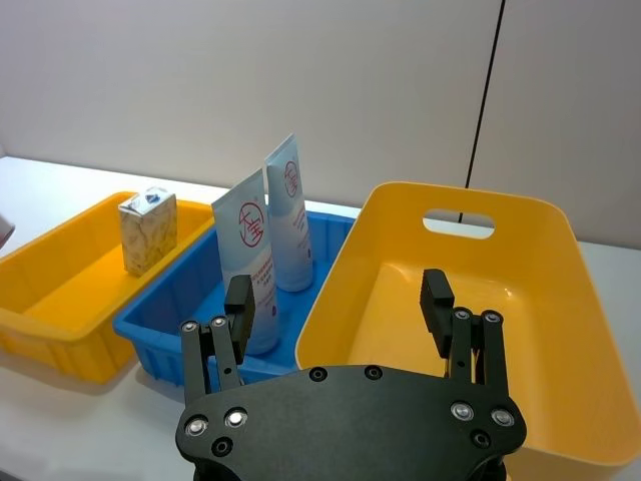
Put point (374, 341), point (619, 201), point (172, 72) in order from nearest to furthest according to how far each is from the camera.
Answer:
1. point (374, 341)
2. point (619, 201)
3. point (172, 72)

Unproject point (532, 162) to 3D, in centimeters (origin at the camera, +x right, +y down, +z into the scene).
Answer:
(29.8, -10.8, 55.4)

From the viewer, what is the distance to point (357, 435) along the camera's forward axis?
0.100 metres

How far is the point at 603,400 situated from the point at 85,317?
0.474 metres

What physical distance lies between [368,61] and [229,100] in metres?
0.229

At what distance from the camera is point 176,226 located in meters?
0.494

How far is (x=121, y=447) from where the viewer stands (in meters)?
0.317

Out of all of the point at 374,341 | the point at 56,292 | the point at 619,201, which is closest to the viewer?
the point at 374,341

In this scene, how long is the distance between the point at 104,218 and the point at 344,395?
496mm

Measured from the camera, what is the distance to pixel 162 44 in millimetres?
607

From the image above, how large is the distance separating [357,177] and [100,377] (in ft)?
1.459

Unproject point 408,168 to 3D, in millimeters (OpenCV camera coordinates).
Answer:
(133, -108, 608)

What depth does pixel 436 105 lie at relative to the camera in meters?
0.549

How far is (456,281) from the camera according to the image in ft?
1.594

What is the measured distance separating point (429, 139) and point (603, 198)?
0.259 meters

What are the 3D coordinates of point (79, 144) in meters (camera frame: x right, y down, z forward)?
(-0.472, -0.183, 0.759)

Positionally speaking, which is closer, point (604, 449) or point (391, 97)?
point (604, 449)

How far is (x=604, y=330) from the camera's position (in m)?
0.267

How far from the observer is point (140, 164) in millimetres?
745

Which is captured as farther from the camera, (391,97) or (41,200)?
(41,200)

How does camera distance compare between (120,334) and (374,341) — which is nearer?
(120,334)

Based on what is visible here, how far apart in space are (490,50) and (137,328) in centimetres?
51.2

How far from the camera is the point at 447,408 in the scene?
0.106m
